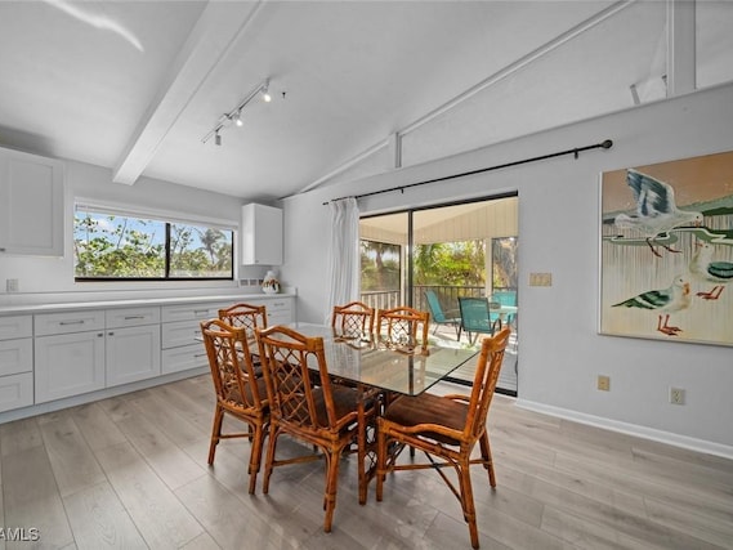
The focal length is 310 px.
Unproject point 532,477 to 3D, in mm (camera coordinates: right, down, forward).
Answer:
(981, 1197, 1861)

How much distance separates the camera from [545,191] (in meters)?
2.68

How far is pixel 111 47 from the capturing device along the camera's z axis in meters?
2.05

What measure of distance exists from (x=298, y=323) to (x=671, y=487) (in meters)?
4.02

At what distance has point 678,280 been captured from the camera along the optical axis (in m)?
2.18

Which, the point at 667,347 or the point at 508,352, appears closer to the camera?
the point at 667,347

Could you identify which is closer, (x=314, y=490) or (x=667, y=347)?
(x=314, y=490)

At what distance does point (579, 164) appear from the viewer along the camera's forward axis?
253cm

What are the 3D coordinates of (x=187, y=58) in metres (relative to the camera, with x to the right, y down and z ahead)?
(-1.16, -1.39, 1.99)

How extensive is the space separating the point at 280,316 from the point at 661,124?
14.2ft

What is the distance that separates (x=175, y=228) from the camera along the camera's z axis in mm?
4023

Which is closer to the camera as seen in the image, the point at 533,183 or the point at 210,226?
the point at 533,183

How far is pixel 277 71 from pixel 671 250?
3.23 meters

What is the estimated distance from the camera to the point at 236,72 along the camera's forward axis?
247 centimetres

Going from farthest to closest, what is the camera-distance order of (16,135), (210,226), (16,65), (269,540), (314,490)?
(210,226) > (16,135) > (16,65) > (314,490) > (269,540)

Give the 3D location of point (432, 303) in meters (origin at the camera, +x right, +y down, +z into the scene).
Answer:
(0.77, 0.33, 3.68)

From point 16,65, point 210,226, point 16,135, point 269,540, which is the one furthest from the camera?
point 210,226

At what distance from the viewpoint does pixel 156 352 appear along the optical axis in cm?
321

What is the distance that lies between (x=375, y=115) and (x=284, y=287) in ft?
9.21

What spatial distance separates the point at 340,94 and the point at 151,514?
10.8 ft

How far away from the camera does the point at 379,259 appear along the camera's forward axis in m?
4.17

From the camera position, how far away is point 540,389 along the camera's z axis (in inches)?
107

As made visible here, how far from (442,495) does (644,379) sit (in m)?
1.78
